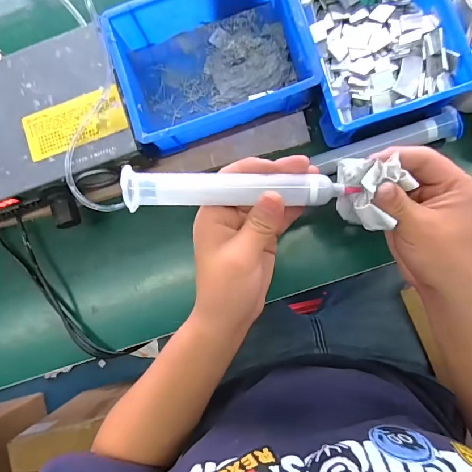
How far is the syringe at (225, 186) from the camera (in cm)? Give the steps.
Edges: (119, 181), (358, 192)
Physical size ≈ 19.2 cm
Size in the image = √((358 - 119)² + (192 - 181)²) = 239 px
Focal length ≈ 350 px
Depth = focal length · physical size / size in the image = 350 · 19.2 / 239 = 28.1 cm
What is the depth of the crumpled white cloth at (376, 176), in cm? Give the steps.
Edges: (338, 182), (418, 182)
Physical size ≈ 6.5 cm
Size in the image = 418 - 338 = 80 px
Depth = focal length · physical size / size in the image = 350 · 6.5 / 80 = 28.4 cm
